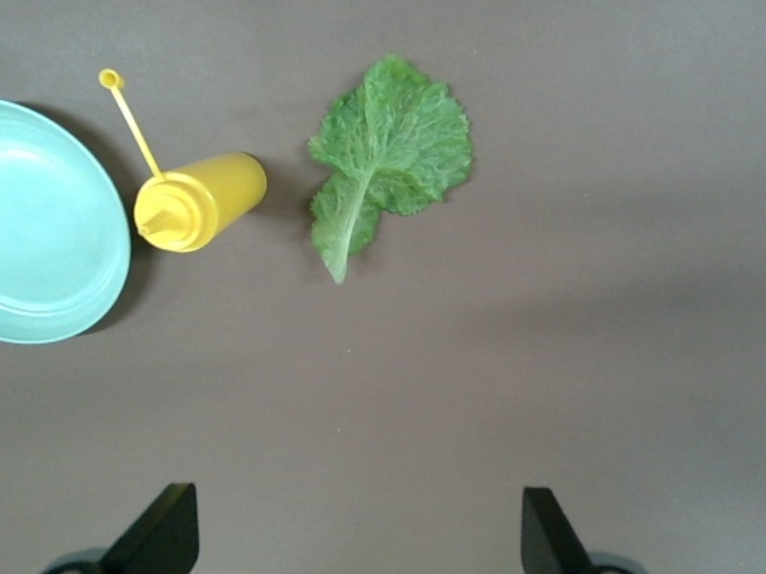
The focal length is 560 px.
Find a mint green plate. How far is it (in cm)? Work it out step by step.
Pixel: (33, 221)
Edges: (35, 112), (35, 342)
Size in the image = 342 - 112 = 230 px
Real size ≈ 19.0 cm
Distance = focal length * real size / size in the image = 560 * 19.0 / 230 = 46.3 cm
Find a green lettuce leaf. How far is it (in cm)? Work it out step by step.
Pixel: (393, 139)
Edges: (313, 210), (451, 97)
Size in the image = sqrt((451 - 313)^2 + (210 - 97)^2) = 178 px
Real size ≈ 13.8 cm
Distance = focal length * real size / size in the image = 560 * 13.8 / 178 = 43.4 cm
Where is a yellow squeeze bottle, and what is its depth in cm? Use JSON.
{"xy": [186, 203], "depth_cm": 31.0}
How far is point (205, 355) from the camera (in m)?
0.502
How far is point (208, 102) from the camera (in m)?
0.430
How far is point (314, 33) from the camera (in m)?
0.414
